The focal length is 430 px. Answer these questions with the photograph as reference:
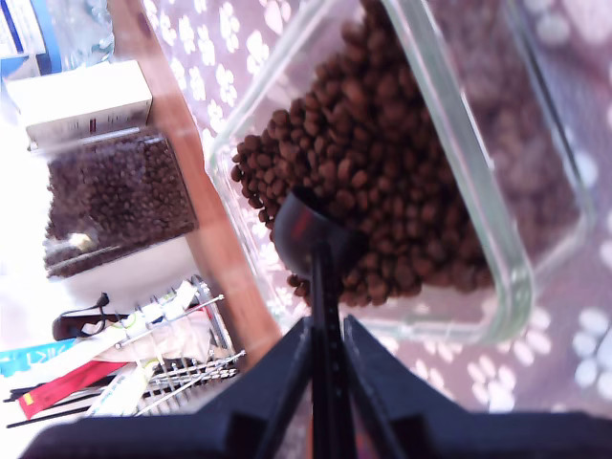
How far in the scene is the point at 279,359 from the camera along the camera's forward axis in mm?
102

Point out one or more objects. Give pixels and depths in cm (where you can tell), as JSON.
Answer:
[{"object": "cat food", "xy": [382, 154], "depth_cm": 16.9}, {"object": "spoon", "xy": [311, 240]}]

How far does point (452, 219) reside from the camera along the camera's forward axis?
0.150 metres

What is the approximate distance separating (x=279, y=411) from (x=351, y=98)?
0.119 m

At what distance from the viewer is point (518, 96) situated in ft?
0.493

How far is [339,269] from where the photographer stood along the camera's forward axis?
0.195m

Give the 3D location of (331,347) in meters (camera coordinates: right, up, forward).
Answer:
(0.005, -0.029, 0.112)

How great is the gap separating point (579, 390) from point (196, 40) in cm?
36.3

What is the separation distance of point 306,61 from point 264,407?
0.429ft

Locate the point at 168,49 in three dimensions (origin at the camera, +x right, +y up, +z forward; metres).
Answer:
(-0.142, 0.183, 0.430)

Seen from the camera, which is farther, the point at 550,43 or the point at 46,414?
the point at 46,414

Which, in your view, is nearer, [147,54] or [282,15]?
[282,15]

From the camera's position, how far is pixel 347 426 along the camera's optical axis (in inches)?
3.55

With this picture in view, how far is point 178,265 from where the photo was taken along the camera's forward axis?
0.660 m

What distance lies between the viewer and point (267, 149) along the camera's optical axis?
0.781 ft

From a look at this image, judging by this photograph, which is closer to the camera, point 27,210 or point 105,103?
point 105,103

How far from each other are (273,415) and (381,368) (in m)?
0.028

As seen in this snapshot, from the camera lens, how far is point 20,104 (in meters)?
0.477
